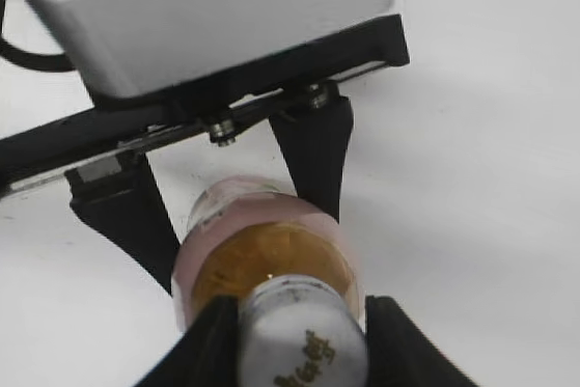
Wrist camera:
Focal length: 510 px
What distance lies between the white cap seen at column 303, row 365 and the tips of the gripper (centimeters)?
The distance from the fingertips to the white cap seen at column 303, row 365 is 1.1 centimeters.
